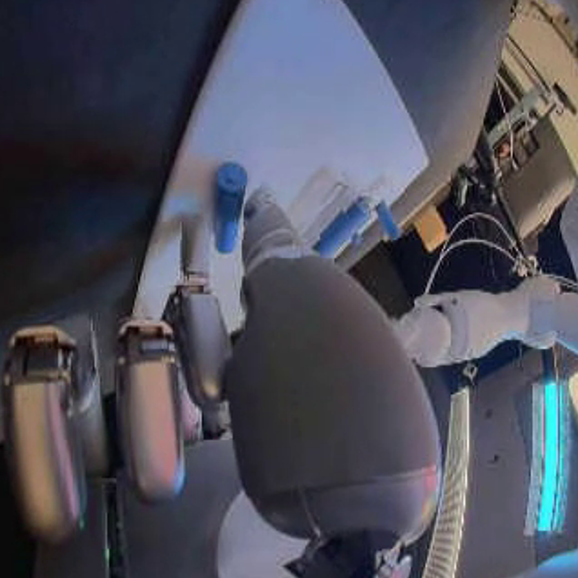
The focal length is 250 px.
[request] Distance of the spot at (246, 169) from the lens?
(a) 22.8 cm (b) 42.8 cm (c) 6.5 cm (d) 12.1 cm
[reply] (d)
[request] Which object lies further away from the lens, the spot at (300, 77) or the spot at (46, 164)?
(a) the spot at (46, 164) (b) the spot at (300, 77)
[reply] (b)
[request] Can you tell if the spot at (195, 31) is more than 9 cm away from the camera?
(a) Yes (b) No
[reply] (b)
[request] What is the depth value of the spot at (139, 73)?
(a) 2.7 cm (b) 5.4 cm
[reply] (b)
